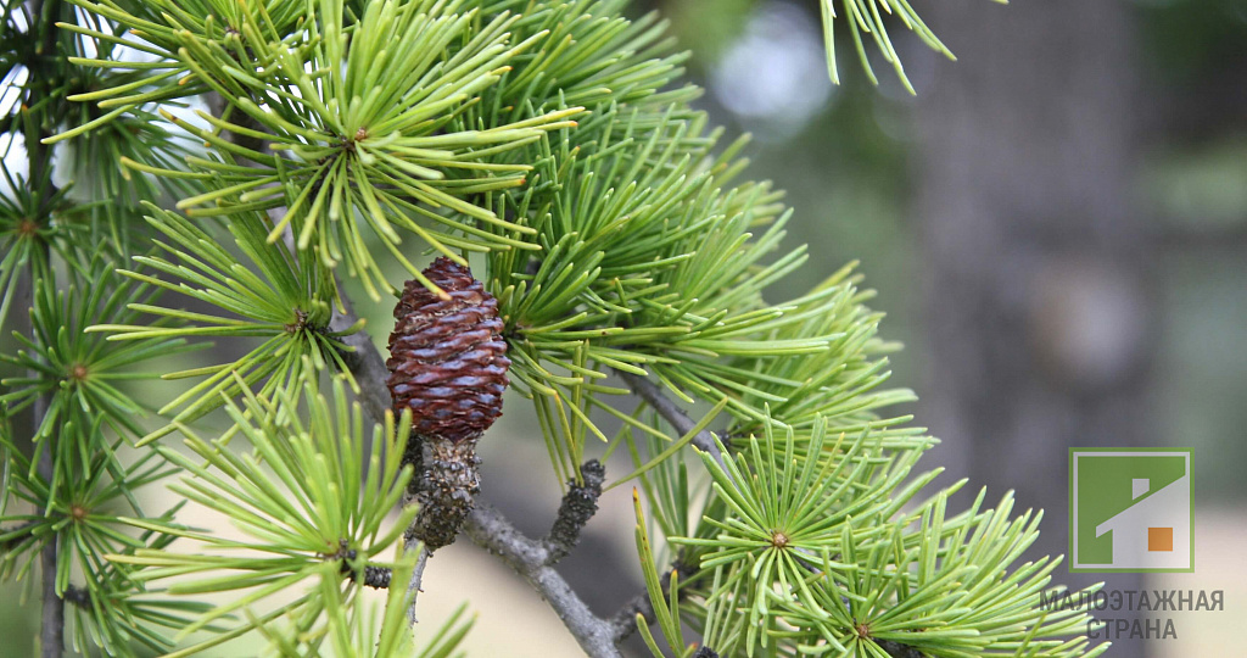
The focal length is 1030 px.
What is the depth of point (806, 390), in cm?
21.6
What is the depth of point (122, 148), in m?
0.221
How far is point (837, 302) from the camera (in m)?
0.225
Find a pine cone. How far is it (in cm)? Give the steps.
Pixel: (446, 391)
Edge pixels: (440, 546), (448, 258)
Size in the image = √((448 - 440)² + (546 - 258)²) = 288 px
Real size ≈ 4.7 cm
Depth = focal length × real size / size in the image = 1030 × 4.7 / 288 = 16.8 cm
